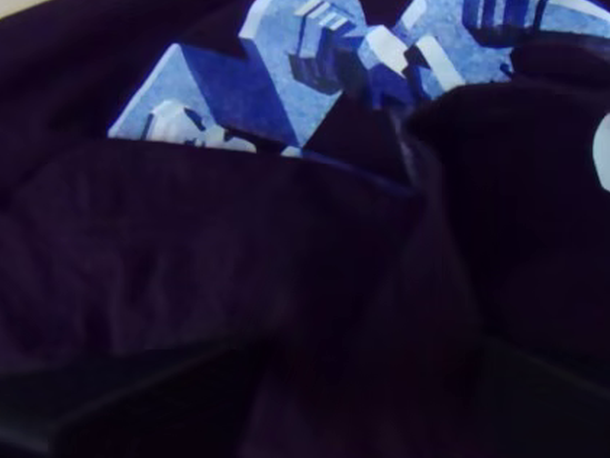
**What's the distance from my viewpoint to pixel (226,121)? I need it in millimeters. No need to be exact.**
165 mm

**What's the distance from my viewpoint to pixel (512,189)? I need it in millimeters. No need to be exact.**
126 mm

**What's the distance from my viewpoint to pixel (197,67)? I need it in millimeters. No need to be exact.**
164 mm

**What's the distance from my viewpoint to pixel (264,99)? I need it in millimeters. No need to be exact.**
160 mm

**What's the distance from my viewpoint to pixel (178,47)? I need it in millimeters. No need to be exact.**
166 mm

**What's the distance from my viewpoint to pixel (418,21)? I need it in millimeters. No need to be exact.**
140 mm

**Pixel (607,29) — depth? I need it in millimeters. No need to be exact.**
112 mm

